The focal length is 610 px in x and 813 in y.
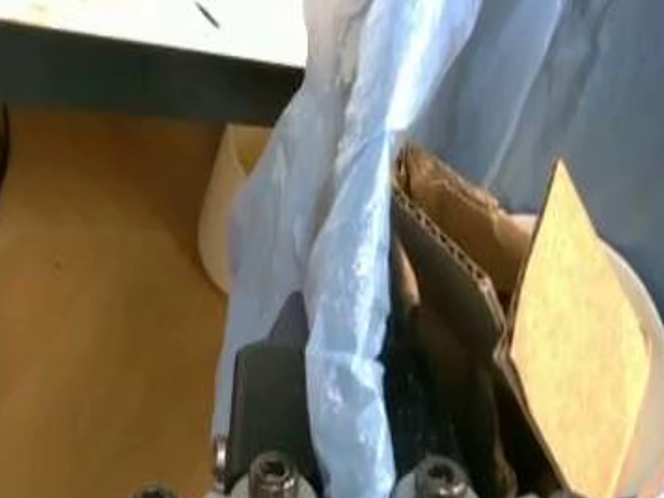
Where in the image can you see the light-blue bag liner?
(351, 362)

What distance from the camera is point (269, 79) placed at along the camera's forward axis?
0.220 metres

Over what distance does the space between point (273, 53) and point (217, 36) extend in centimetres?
2.0

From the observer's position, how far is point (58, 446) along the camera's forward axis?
836mm

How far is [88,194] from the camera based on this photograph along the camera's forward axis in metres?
1.023

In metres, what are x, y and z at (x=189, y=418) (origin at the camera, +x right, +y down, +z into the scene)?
(-0.233, 0.207, 0.951)

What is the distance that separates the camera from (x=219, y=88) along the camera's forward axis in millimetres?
221

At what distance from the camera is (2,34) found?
0.177m

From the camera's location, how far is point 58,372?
0.879 m

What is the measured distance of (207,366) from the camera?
1002mm

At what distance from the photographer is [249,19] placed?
20.9 centimetres

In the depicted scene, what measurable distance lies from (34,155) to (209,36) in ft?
3.062

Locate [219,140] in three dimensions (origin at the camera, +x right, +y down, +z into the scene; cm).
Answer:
(-22.6, -15.9, 120.0)

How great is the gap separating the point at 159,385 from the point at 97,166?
1.064 ft

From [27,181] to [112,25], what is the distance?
90.7 cm
